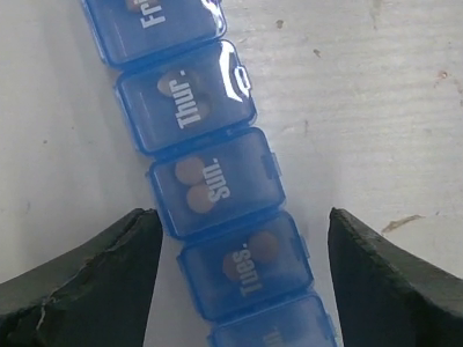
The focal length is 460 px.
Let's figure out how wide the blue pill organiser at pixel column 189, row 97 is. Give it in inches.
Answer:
~1.0 in.
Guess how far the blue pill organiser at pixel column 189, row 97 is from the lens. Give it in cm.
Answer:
~13.9 cm.
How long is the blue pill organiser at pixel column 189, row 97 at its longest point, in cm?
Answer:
~4.0 cm.
